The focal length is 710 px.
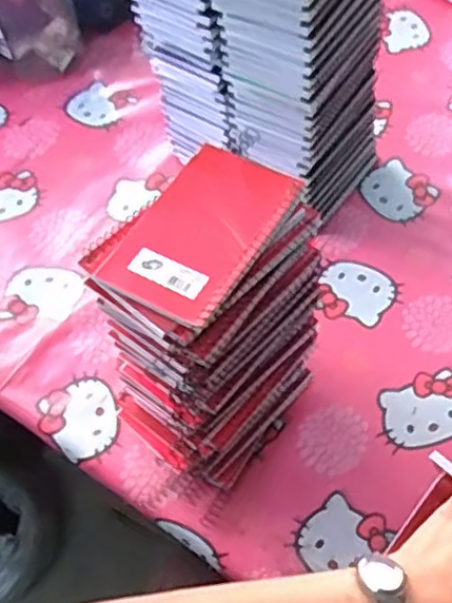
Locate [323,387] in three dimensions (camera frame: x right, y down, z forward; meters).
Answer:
(0.090, 0.079, 0.642)

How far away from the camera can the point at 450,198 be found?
75.5cm

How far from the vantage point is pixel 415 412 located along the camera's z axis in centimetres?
61.6

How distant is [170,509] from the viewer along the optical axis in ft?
1.933

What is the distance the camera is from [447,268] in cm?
70.5

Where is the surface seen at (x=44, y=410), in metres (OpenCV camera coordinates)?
(-0.164, 0.102, 0.665)

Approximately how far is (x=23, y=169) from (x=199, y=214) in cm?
43.1

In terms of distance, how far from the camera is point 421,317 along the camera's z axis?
674mm

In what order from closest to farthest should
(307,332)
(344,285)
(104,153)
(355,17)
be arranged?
(307,332)
(355,17)
(344,285)
(104,153)

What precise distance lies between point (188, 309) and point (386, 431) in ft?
0.830

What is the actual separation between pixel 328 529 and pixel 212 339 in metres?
0.213

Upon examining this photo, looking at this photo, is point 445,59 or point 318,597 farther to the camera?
point 445,59

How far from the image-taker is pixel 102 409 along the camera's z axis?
0.656 meters

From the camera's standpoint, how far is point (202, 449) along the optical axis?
54.5cm

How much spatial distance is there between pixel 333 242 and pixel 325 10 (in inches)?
9.00

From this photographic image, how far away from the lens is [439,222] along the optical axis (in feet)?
2.422

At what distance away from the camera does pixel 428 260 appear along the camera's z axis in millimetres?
713

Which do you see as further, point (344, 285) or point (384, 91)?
point (384, 91)

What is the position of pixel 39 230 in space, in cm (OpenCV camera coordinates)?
(-19.4, -7.1, 79.8)

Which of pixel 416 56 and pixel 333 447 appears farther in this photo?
pixel 416 56

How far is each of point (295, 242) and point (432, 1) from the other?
606 millimetres

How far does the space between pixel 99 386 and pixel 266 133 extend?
279 millimetres

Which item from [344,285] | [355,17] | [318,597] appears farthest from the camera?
[344,285]
